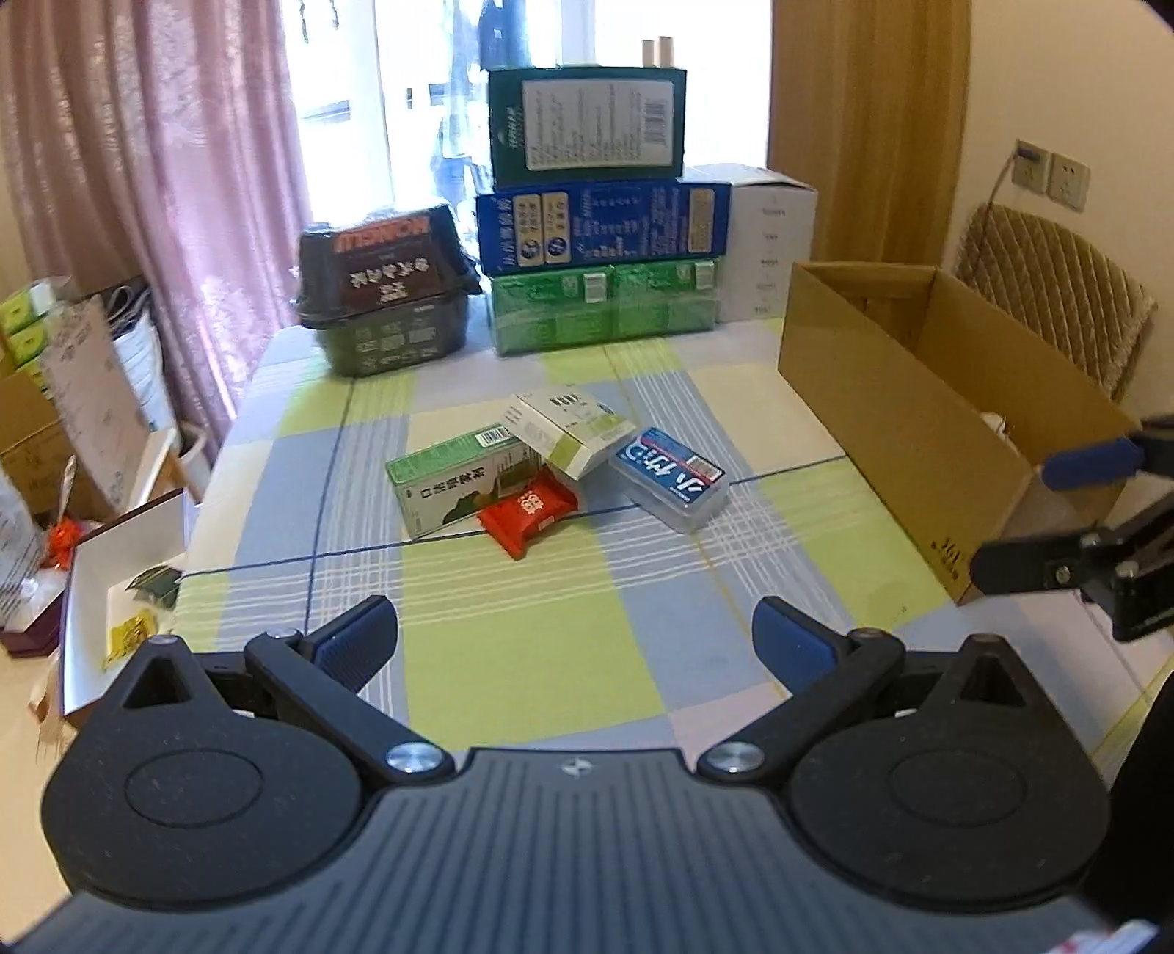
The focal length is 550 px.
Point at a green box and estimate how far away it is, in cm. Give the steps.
Position in the image: (459, 481)
Endpoints: (453, 438), (480, 509)
Apparent size = sqrt((480 - 453)**2 + (509 - 438)**2) = 76 px
Physical size ~ 5.7 cm
Depth = focal length * physical size / apparent size = 550 * 5.7 / 76 = 41.2 cm
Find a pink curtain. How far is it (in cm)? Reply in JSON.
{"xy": [147, 183], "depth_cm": 95.2}
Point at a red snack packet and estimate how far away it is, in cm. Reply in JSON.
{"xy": [529, 514], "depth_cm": 38.7}
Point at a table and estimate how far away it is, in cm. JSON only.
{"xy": [513, 660], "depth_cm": 31.8}
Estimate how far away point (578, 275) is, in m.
0.547
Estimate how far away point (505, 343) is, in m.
0.576
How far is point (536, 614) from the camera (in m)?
0.344
